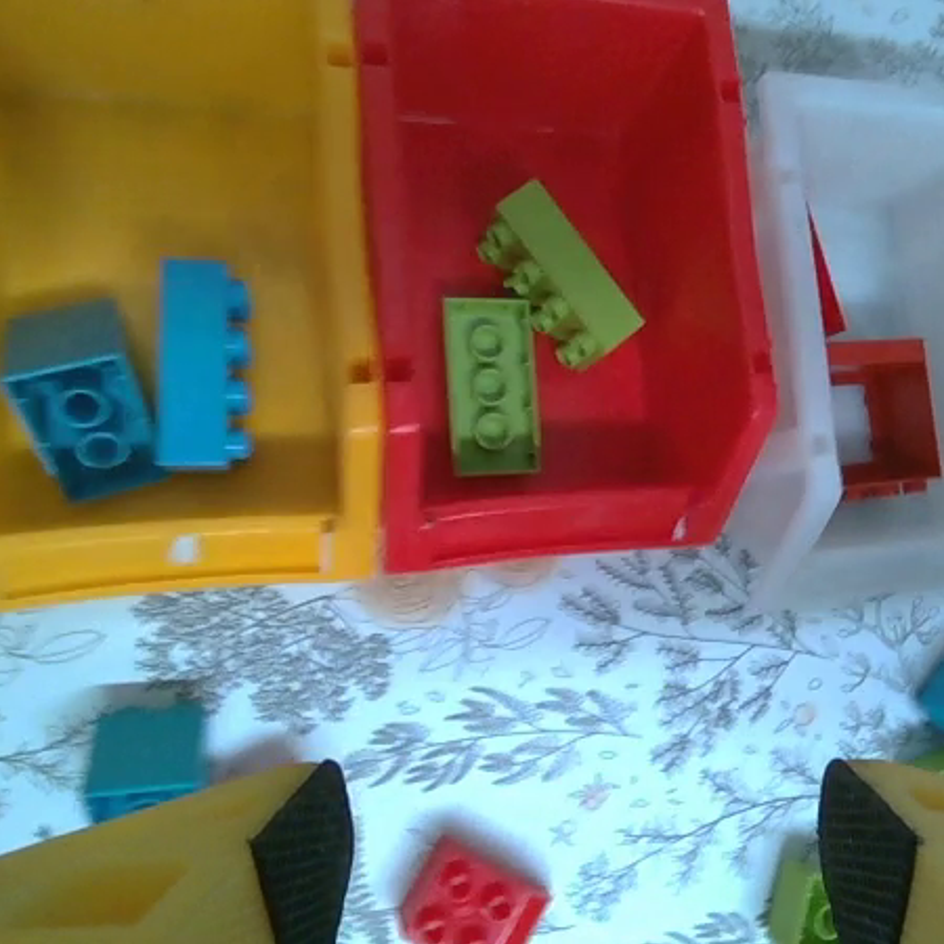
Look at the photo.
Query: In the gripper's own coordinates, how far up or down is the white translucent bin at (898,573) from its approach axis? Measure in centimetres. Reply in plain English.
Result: The up/down move of the end effector in its own frame that lines it up with the white translucent bin at (898,573) is 9.2 centimeters down.
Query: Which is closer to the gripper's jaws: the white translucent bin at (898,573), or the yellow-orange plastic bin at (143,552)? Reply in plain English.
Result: Weighing the white translucent bin at (898,573) against the yellow-orange plastic bin at (143,552), the one closer to the hand is the yellow-orange plastic bin.
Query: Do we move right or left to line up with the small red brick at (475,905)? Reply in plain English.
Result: Relative to my fingers, the small red brick at (475,905) is on my left.
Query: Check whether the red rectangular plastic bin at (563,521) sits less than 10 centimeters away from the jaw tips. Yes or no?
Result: no
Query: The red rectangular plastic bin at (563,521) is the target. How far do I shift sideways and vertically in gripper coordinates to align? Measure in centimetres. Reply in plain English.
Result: In gripper coordinates, pointing the fingers straight at the red rectangular plastic bin at (563,521) calls for a shift of 0.4 centimeters to the left and 5.2 centimeters down.
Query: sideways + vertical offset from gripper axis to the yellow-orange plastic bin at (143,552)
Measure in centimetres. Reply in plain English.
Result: The in-plane displacement from the gripper axis to the yellow-orange plastic bin at (143,552) amounts to 12.4 centimeters to the left and 4.3 centimeters down.
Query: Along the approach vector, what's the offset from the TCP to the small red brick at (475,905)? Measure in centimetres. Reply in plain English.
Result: Ignoring sideways offset, the small red brick at (475,905) is ahead of the fingertips along the gripper's pointing direction by 11.8 centimeters.
